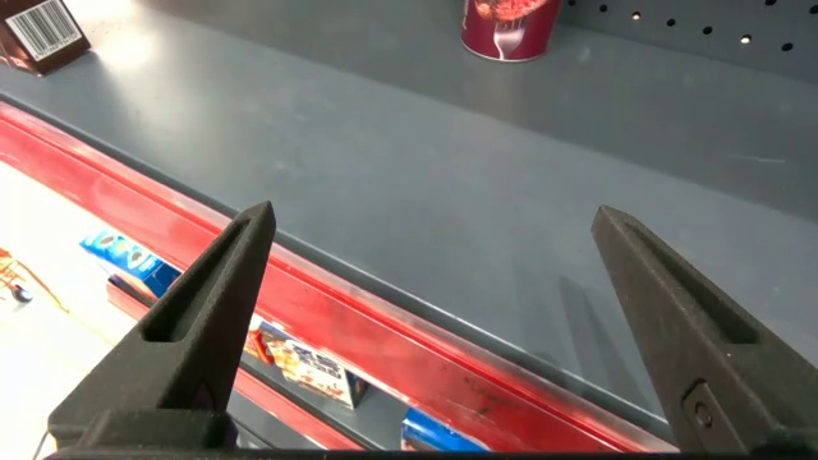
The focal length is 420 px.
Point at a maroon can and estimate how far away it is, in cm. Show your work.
Pixel: (506, 24)
Edges: (463, 30), (551, 30)
Apparent size = 551 − 463 = 88 px
Physical size ≈ 6.1 cm
Distance = focal length × physical size / apparent size = 420 × 6.1 / 88 = 29.1 cm
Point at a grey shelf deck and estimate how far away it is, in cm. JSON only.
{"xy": [436, 160], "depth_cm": 22.4}
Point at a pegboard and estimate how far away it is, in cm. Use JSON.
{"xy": [757, 33], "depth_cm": 28.4}
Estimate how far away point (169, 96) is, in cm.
25.7
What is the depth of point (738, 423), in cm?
7.0
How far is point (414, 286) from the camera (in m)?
0.178
